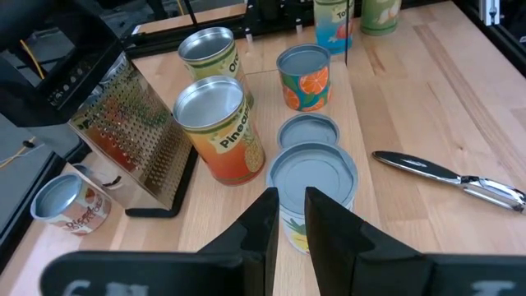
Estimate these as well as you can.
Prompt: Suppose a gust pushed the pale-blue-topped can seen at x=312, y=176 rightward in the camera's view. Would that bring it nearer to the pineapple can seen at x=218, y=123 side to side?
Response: no

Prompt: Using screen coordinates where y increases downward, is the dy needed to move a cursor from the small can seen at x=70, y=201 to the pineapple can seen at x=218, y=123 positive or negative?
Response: negative

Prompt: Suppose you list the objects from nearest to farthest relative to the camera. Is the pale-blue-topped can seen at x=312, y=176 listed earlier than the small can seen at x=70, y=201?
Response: yes

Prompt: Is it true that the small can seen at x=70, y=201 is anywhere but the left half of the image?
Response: no

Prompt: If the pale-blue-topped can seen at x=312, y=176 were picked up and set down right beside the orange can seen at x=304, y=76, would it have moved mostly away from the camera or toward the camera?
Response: away from the camera

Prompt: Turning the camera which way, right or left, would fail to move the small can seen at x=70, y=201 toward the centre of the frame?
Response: right

